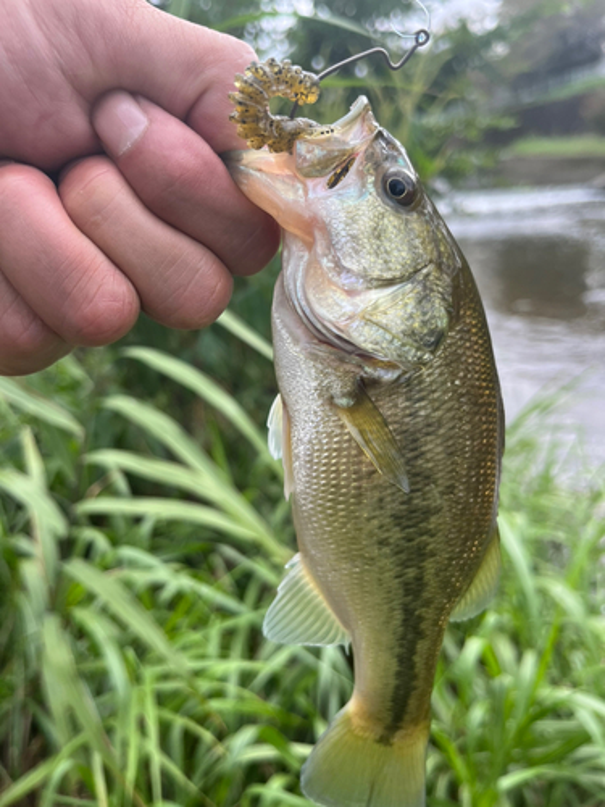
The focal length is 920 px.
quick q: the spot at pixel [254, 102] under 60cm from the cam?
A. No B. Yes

B

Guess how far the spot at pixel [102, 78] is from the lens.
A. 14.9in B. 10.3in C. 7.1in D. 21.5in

B

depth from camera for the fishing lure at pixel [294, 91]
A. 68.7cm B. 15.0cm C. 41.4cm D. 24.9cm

D

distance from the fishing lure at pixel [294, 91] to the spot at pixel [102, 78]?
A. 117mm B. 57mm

B

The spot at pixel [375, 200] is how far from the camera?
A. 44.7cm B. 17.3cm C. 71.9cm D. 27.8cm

D

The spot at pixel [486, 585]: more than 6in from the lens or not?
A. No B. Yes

B

